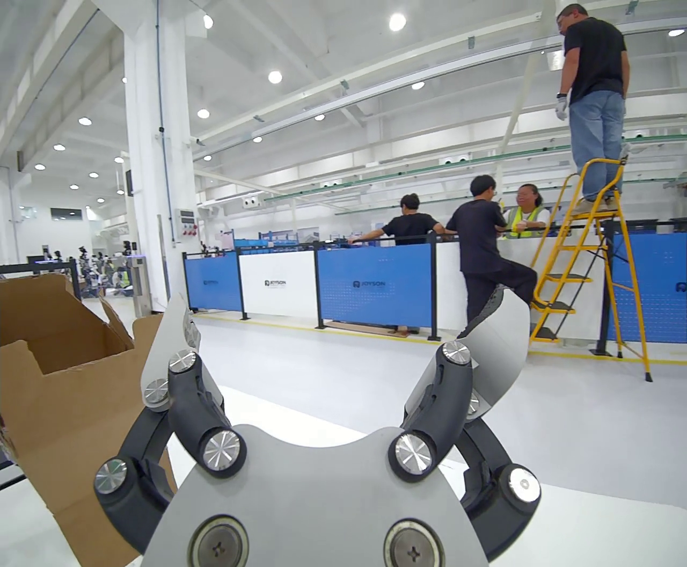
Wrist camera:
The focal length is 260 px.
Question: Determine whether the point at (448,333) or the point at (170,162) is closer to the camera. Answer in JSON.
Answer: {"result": "point at (448,333)"}

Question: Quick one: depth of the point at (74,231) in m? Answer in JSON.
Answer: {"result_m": 5.14}

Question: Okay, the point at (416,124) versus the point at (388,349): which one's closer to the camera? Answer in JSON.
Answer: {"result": "point at (388,349)"}

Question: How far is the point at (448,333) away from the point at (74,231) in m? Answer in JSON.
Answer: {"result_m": 6.94}

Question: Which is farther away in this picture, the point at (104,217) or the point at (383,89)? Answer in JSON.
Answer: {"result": "point at (104,217)"}

